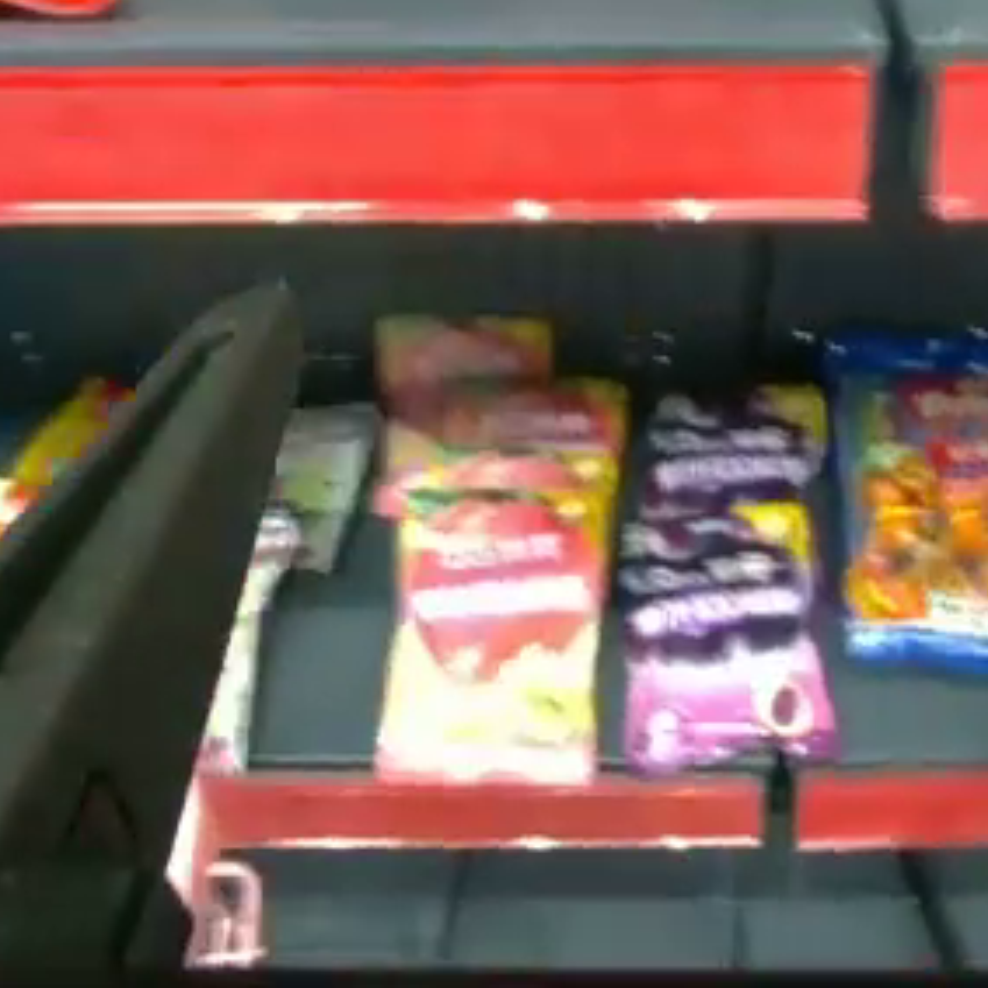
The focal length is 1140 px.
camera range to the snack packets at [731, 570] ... 65.8 cm
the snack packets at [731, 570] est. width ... 11.4 cm
